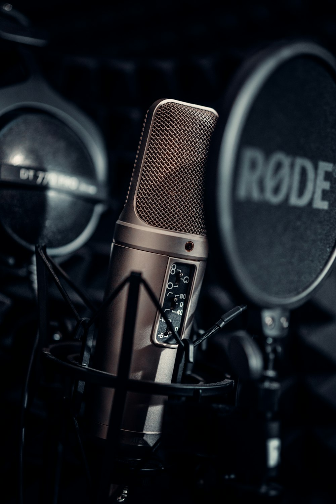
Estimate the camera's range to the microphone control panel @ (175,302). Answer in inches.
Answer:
about 16.2 inches
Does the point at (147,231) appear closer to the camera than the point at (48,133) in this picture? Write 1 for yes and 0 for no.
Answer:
1
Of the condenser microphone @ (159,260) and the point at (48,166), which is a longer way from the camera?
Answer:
the point at (48,166)
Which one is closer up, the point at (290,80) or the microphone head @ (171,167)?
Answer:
the point at (290,80)
